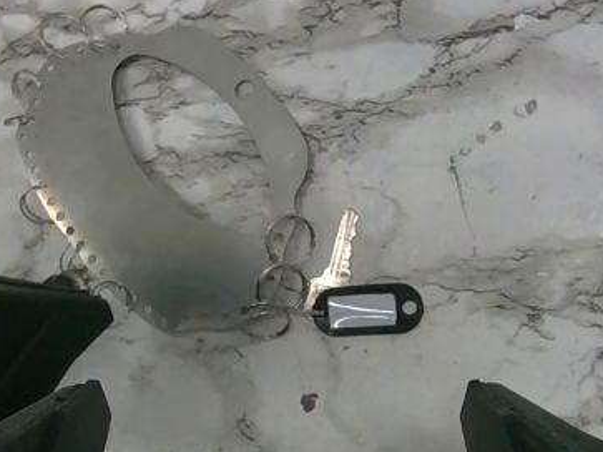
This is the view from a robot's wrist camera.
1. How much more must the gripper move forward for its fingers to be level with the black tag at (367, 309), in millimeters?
107
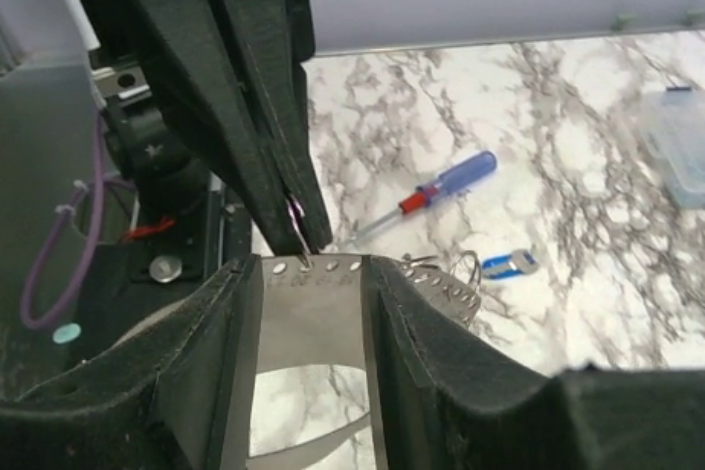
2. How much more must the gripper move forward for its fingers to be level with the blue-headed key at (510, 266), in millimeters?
221
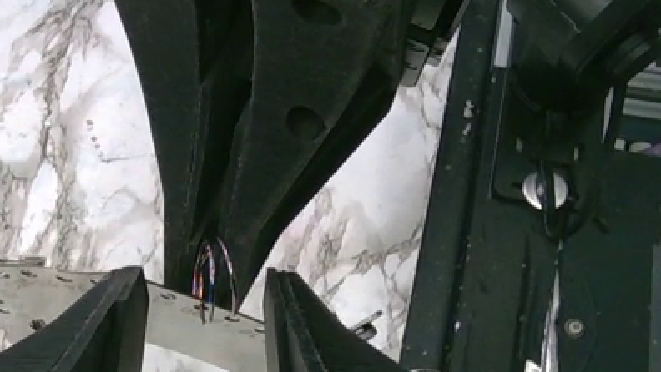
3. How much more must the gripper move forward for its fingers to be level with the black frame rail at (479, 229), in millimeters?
204
